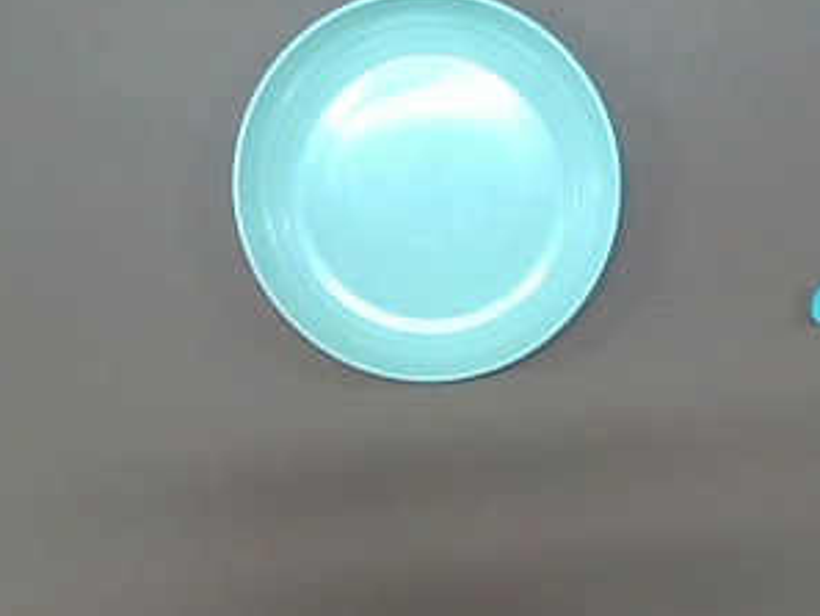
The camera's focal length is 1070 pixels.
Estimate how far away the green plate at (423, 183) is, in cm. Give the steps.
True span ≈ 19.9 cm
Edge pixels: (233, 185), (622, 185)
Apparent span = 622 - 233 = 389 px
Depth = focal length * true span / apparent span = 1070 * 19.9 / 389 = 54.7 cm
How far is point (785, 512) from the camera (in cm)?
59.9
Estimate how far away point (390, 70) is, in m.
0.55
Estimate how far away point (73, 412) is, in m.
0.59
